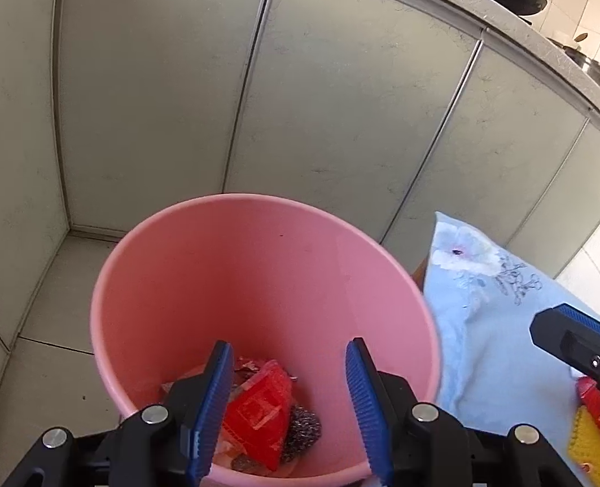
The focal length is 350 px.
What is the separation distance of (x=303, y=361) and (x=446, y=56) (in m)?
0.584

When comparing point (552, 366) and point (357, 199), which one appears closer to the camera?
point (552, 366)

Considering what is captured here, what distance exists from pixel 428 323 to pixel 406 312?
2.5 cm

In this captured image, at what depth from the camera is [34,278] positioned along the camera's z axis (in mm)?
579

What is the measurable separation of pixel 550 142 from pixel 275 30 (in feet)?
2.246

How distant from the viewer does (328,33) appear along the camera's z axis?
51.9 centimetres

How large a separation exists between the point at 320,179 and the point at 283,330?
437 millimetres

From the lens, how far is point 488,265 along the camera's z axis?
309mm

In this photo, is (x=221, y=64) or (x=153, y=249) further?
(x=221, y=64)

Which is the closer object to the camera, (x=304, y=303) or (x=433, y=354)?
(x=433, y=354)

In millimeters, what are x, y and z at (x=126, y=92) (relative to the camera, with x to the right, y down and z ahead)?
(-320, -287, 549)

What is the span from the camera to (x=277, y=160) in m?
0.686

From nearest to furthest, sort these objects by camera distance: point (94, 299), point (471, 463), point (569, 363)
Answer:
point (471, 463) → point (569, 363) → point (94, 299)

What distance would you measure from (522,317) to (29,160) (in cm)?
78.0

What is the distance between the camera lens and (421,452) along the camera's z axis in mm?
65

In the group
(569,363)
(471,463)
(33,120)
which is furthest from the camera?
(33,120)

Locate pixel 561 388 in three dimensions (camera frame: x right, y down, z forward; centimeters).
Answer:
(24.5, 13.0, 23.5)

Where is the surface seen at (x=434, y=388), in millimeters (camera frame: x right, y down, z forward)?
(83, 87, 188)

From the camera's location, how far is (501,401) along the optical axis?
21.0 cm

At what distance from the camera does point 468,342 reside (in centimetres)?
23.0

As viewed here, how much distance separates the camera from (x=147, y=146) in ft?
2.073

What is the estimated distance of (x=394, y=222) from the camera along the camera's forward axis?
818mm

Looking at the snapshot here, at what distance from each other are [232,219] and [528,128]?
731mm
